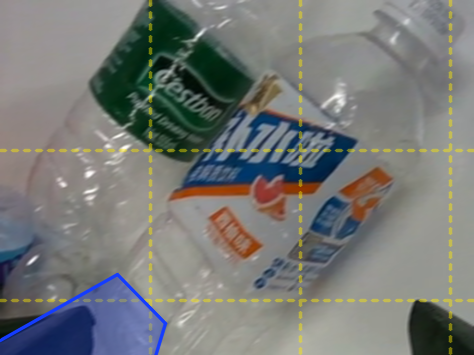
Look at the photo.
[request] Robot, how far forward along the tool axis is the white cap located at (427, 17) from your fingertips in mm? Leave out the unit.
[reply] 109
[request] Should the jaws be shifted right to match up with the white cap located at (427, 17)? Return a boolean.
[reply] true
